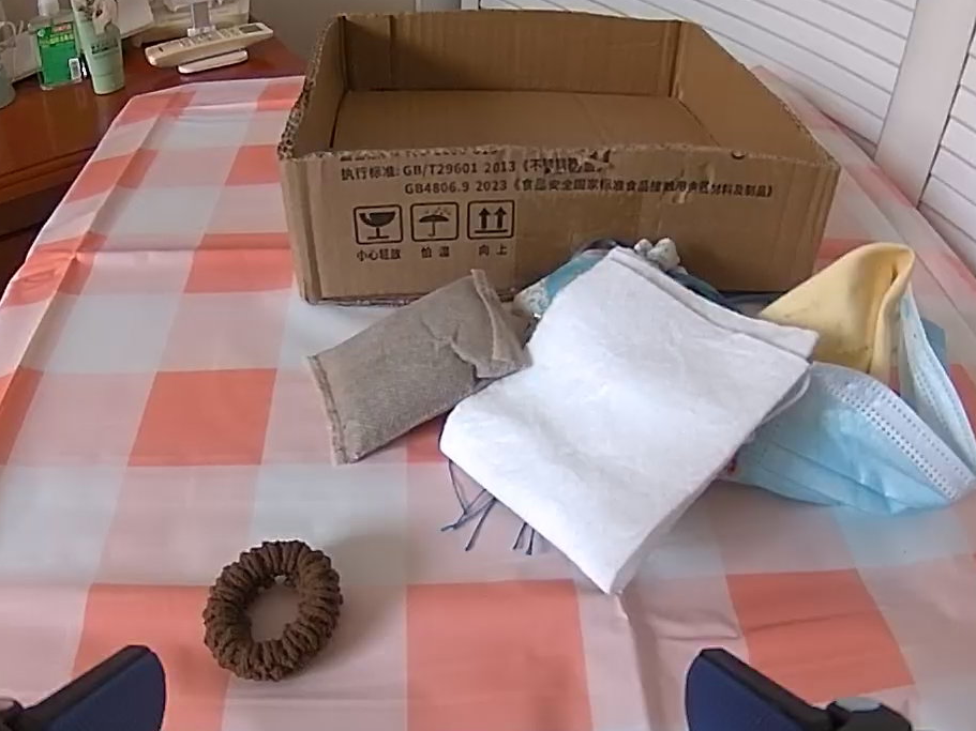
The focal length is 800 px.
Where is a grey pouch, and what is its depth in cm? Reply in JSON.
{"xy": [410, 374], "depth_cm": 30.6}
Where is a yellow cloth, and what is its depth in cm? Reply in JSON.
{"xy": [855, 304], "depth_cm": 26.9}
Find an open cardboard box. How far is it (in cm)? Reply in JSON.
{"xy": [555, 218], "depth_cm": 33.8}
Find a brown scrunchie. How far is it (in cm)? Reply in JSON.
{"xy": [273, 611], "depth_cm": 25.5}
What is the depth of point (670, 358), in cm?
26.7
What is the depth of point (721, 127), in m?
0.455
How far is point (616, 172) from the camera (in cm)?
32.0
